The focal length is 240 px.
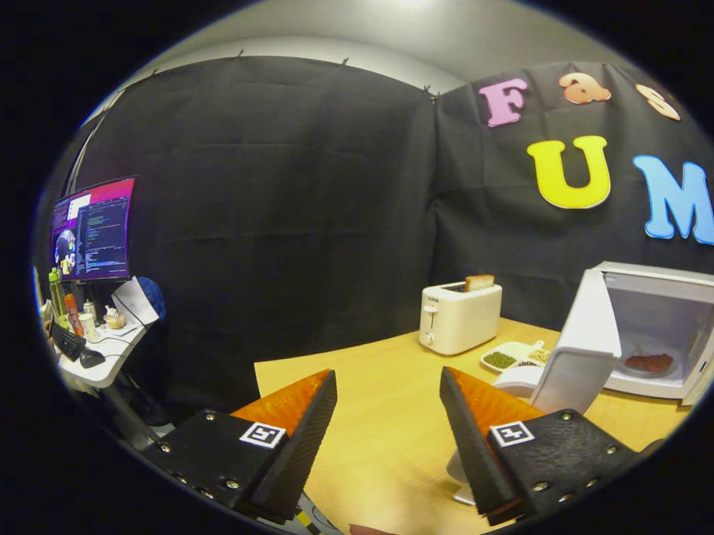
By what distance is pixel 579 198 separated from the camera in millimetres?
472

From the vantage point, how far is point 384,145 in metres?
0.878

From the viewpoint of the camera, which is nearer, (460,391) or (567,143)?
(460,391)

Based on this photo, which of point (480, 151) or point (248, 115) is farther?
point (480, 151)

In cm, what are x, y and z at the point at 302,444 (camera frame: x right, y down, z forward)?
(-2.6, 8.1, 7.1)

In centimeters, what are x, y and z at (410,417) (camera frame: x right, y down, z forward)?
(7.0, 25.0, 28.5)

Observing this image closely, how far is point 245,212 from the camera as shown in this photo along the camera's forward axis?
0.706m

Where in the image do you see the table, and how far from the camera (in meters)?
(384, 438), 0.244 meters

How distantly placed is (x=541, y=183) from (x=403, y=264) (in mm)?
629

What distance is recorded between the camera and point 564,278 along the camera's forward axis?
0.527 meters

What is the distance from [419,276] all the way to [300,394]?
35.78 inches

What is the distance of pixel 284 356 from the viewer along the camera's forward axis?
2.571ft

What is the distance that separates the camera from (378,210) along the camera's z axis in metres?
0.895

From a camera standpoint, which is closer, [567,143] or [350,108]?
[567,143]

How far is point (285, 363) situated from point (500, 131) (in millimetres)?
1145

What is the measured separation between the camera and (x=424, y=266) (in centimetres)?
97.8

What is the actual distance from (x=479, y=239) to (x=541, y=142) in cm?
50.6

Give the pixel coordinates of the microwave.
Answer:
(660, 334)

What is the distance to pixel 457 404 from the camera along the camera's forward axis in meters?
0.094

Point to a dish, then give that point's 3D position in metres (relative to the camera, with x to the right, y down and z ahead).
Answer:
(512, 355), at (0.316, 0.209, 0.397)
